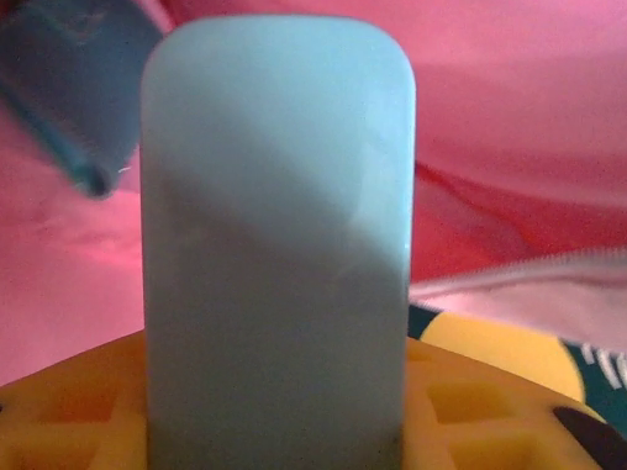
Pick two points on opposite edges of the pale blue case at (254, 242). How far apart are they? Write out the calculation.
True size ≈ 3.4 cm
Endpoints: (143, 242), (410, 242)
Size in pixels = 410 - 143 = 267 px
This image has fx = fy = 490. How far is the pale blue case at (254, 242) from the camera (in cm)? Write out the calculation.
Distance from the camera = focal length × true size / size in pixels = 490 × 3.4 / 267 = 6.2 cm
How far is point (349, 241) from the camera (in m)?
0.061
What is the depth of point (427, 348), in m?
0.082
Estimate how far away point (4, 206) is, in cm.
18.1
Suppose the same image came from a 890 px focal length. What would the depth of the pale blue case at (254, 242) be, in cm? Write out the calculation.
Distance from the camera = focal length × true size / size in pixels = 890 × 3.4 / 267 = 11.3 cm
